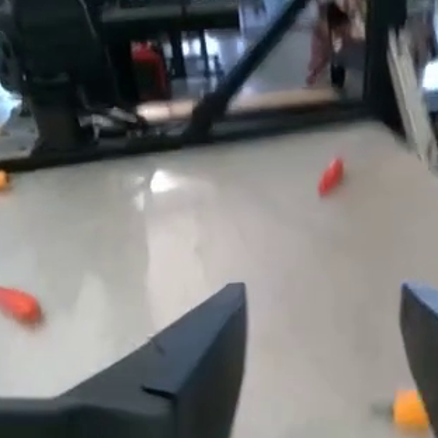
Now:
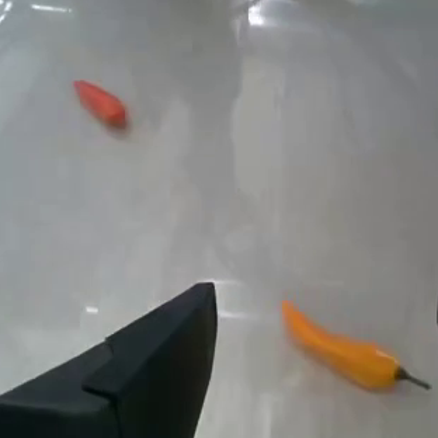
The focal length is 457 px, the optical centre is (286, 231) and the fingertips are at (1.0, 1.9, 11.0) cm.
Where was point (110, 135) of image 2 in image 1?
[25, 330]
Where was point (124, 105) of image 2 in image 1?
[37, 300]
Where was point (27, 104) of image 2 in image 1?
out of view
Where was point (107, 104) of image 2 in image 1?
[20, 303]
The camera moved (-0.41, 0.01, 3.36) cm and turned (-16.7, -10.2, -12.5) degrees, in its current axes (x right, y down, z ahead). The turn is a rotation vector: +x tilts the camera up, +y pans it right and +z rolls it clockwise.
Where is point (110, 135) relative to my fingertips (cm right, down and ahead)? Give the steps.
Same point in image 1: (25, 330)
Lens distortion: small, but the parallax is too slight for a reliable depth
Estimated depth ≈ 27.2 cm
Right of the camera ≈ -10.6 cm
Down from the camera ≈ -5.8 cm
From the fingertips = (right, down, depth) − fingertips = (-10.6, -5.8, 27.2) − (1.0, 1.9, 11.0) = (-11.6, -7.7, 16.2) cm
Between the fingers? no
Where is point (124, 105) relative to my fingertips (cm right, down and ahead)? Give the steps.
Same point in image 1: (37, 300)
Lens distortion: small, but the parallax is too slight for a reliable depth
Estimated depth ≈ 27.6 cm
Right of the camera = (x − centre x) × depth ÷ focal length = (124 − 286) × 27.6 ÷ 457 = -9.8 cm
Down from the camera = (y − centre y) × depth ÷ focal length = (105 − 231) × 27.6 ÷ 457 = -7.6 cm
From the fingertips = (right, down, depth) − fingertips = (-9.8, -7.6, 27.6) − (1.0, 1.9, 11.0) = (-10.8, -9.5, 16.6) cm
Between the fingers? no
